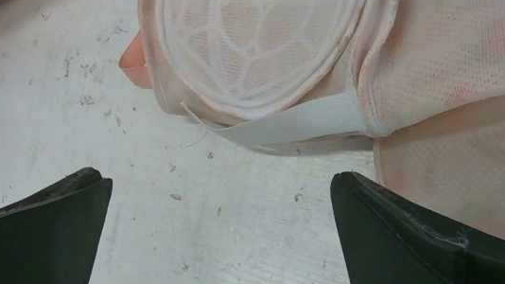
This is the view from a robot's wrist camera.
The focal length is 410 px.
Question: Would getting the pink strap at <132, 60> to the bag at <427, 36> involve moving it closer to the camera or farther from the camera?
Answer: closer

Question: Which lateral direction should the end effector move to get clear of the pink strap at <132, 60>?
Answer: right

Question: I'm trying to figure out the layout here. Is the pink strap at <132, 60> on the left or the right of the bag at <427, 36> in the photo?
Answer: left

